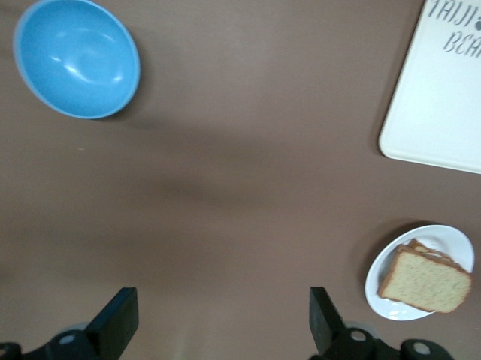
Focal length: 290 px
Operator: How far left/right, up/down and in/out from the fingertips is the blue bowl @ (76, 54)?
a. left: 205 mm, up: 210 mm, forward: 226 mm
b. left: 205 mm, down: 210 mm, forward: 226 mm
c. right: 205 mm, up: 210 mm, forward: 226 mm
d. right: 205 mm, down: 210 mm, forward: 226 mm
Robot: a.
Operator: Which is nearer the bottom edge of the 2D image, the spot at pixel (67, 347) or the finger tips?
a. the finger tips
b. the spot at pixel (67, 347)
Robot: b.
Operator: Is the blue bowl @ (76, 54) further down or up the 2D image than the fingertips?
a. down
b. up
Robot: b.
